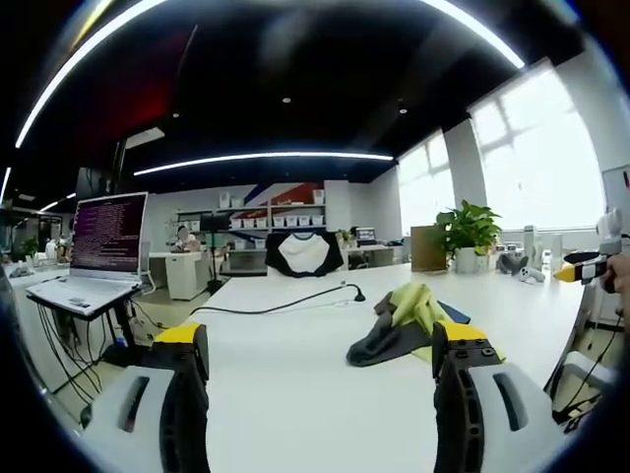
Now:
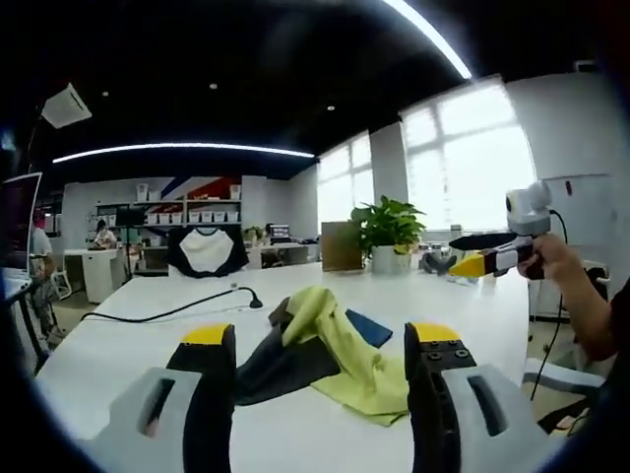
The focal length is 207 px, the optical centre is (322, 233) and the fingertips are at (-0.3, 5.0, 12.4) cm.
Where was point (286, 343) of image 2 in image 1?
[394, 324]
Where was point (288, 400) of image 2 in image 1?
[396, 363]
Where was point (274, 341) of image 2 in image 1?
[384, 323]
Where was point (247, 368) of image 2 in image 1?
[368, 340]
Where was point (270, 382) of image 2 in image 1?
[384, 350]
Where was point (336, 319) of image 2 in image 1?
[430, 307]
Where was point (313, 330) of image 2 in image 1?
[412, 315]
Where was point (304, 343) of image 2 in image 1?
[405, 325]
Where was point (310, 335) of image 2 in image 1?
[410, 319]
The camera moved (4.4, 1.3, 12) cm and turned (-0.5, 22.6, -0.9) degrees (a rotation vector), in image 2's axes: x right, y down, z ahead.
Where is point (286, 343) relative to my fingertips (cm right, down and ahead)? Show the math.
In image 1: (394, 324)
Lens distortion: noticeable, but triangulation still works here
With the camera's turn undone = (394, 324) rotated by (0.5, -22.6, 0.9) degrees = (308, 318)
Parallax in y = 318 - 343 = -25 px
Pixels from centre = 318 - 233 = 85 px
Depth = (focal length × move down - pixels from centre × move ahead) / parallax = (207 × 1.3 - 85 × 12) / (-25) = (269.1 - 1020) / (-25) = -750.9 / (-25) = 30.0 cm
Right of the camera ≈ -5.7 cm
Down from the camera ≈ 17.8 cm
Offset = (right, down, depth) - fingertips = (-5.7, 17.8, 30.0) - (-0.3, 5.0, 12.4) = (-5.4, 12.8, 17.6) cm
Between the fingers? no
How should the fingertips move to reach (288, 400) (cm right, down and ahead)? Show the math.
In image 1: (396, 363)
Lens distortion: too large to triangulate
Estimated depth ≈ 18.9 cm
Right of the camera ≈ -4.1 cm
Down from the camera ≈ 20.3 cm
Offset = (right, down, depth) - fingertips = (-4.1, 20.3, 18.9) - (-0.3, 5.0, 12.4) = (-3.8, 15.3, 6.5) cm
Between the fingers? no
